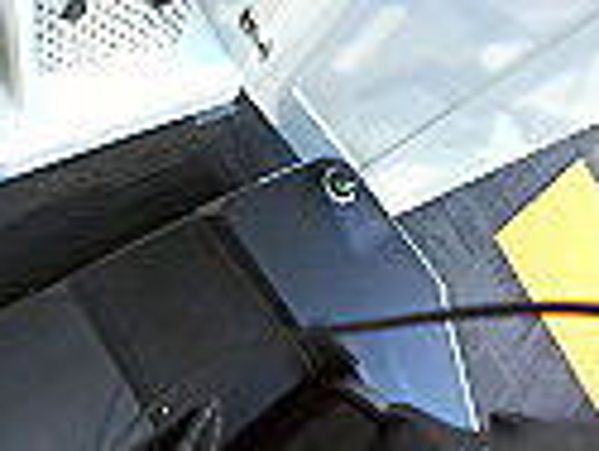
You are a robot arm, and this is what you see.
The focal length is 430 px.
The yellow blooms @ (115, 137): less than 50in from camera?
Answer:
not in view
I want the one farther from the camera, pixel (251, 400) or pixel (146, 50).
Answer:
pixel (146, 50)
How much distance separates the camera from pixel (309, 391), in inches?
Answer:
19.0
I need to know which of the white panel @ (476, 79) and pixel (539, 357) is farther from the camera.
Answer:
pixel (539, 357)
